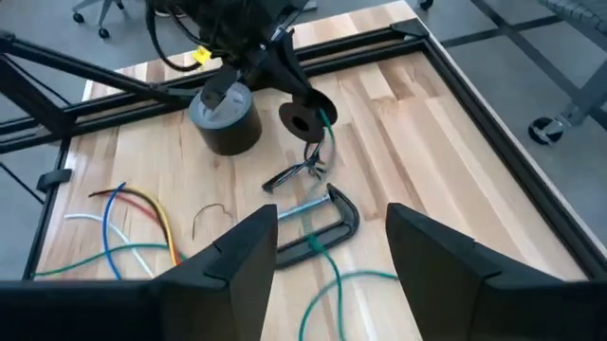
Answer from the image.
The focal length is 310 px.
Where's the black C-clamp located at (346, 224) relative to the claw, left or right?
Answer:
right
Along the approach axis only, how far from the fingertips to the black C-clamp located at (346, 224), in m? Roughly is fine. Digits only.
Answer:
0.28
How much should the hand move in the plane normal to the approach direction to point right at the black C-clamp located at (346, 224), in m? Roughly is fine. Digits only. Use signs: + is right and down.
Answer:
0.05, 0.17
